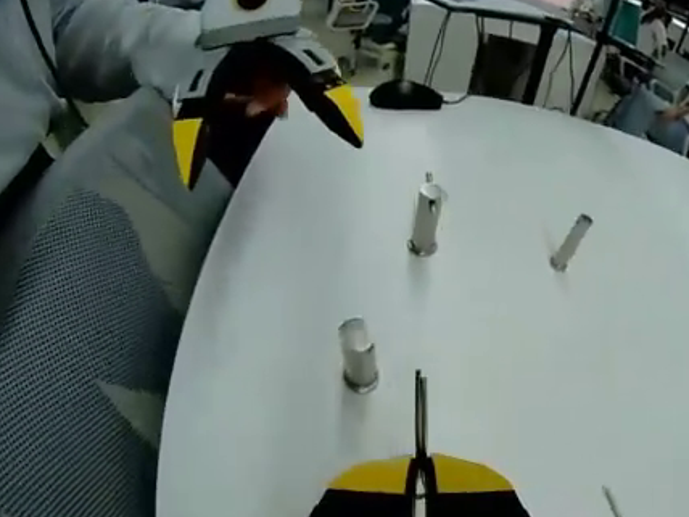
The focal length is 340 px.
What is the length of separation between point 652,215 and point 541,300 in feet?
0.937

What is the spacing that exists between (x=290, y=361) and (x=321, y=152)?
10.46 inches

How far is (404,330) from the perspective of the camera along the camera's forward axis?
24.6 cm

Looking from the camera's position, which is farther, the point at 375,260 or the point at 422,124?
the point at 422,124

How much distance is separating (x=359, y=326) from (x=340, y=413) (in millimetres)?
73

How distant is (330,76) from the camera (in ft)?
0.712

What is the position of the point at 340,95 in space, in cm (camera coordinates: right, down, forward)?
(-0.7, -10.9, 21.0)

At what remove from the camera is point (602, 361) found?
21.1cm

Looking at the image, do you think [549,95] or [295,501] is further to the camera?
[549,95]

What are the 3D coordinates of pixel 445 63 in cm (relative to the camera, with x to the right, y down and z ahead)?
(52.0, -116.5, 170.6)

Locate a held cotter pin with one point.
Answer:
(420, 409)

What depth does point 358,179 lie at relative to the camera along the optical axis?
36.6cm

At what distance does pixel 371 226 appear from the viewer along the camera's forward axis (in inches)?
12.53

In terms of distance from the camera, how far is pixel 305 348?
243 mm

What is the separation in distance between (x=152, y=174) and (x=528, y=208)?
39.3 centimetres

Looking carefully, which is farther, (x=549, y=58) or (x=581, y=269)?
(x=549, y=58)

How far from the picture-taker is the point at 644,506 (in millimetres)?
125

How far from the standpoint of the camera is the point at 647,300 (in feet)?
0.799
